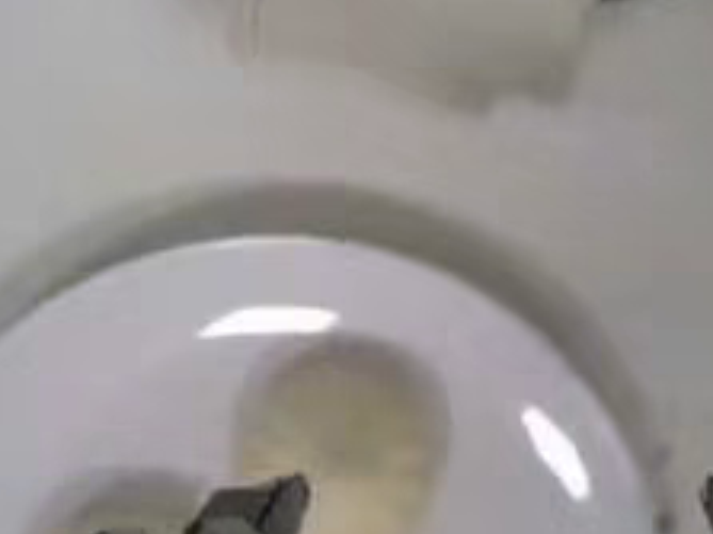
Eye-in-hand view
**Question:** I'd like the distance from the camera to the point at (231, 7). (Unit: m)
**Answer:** about 0.422 m

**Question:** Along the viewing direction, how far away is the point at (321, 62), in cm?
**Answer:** about 42.2 cm

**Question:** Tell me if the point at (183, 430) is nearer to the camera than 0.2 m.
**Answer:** no

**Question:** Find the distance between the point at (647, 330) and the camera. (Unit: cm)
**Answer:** about 42.7 cm

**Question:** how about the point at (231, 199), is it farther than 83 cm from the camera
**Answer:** no

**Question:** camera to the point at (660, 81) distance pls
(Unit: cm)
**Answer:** about 43.5 cm

